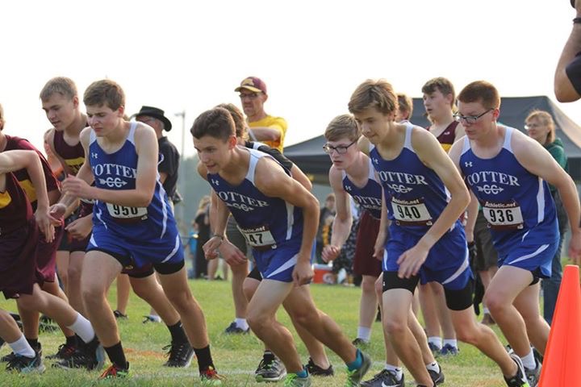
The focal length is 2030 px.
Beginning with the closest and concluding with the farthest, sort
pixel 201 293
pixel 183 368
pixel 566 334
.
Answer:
1. pixel 566 334
2. pixel 183 368
3. pixel 201 293

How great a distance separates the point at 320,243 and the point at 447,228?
35.7 metres

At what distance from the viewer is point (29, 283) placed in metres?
14.1

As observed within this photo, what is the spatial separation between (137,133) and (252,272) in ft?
5.39

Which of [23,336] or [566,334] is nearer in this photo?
[566,334]

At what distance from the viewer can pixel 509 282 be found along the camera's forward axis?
480 inches

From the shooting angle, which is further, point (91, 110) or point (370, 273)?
point (370, 273)

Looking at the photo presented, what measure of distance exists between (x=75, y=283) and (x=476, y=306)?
427cm

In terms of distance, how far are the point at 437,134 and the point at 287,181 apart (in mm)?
4746

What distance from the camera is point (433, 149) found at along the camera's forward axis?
11.7m

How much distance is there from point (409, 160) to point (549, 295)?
757cm

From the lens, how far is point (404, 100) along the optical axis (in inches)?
640

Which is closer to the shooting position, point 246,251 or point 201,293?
point 246,251

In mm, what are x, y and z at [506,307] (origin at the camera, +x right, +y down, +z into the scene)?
(1283, 679, 12039)

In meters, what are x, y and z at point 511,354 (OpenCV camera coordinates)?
(1.41, 1.03, 12.95)

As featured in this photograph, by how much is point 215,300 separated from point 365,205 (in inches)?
625

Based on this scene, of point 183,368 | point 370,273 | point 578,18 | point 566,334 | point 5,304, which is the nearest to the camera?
point 578,18

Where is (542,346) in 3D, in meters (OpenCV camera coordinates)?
(1.58, 0.96, 12.71)

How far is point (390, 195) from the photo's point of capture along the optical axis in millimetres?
12453

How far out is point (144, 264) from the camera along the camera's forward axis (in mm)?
13297

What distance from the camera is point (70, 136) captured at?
15.6 meters

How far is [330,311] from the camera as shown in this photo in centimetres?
2816

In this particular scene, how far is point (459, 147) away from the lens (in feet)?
43.1
